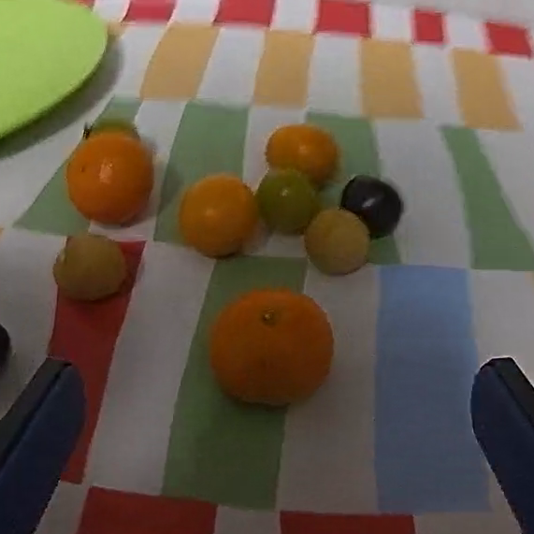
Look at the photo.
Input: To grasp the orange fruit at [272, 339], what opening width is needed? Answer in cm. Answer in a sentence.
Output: Width-wise, the orange fruit at [272, 339] comes in at 4.0 cm.
